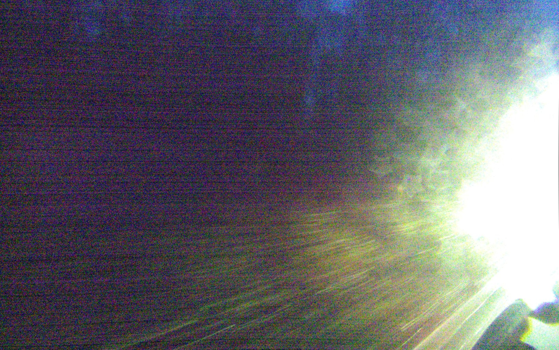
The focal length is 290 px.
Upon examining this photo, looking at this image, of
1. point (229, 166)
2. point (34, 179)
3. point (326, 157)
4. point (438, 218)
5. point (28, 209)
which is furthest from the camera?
point (326, 157)

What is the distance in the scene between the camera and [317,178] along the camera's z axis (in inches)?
232

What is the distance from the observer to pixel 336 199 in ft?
17.4

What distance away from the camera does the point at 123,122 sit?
12.5m

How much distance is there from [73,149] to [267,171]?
3.17 meters

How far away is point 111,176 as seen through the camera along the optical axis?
3.70 meters

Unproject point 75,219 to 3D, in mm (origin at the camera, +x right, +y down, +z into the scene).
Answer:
(-2009, 460, 2904)

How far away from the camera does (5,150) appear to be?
12.9 feet

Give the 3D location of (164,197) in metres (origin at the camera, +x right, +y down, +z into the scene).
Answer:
(-1.41, 0.31, 3.66)

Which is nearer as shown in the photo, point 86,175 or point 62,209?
point 62,209

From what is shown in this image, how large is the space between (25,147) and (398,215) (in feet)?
21.0

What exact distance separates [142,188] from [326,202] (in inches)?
117

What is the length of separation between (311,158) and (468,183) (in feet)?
21.6

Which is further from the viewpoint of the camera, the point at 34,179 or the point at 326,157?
the point at 326,157

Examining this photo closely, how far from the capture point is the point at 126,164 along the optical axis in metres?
4.15

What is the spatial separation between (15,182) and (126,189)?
1043mm

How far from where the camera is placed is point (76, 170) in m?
3.65

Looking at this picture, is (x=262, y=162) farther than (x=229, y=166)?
Yes

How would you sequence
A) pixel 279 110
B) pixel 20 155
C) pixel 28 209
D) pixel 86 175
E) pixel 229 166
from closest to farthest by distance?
pixel 28 209, pixel 86 175, pixel 20 155, pixel 229 166, pixel 279 110

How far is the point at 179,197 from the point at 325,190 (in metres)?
2.83

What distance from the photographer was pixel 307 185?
18.0ft

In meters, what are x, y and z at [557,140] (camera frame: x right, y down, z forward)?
(44.09, -4.66, 45.13)

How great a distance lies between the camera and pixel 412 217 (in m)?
5.96
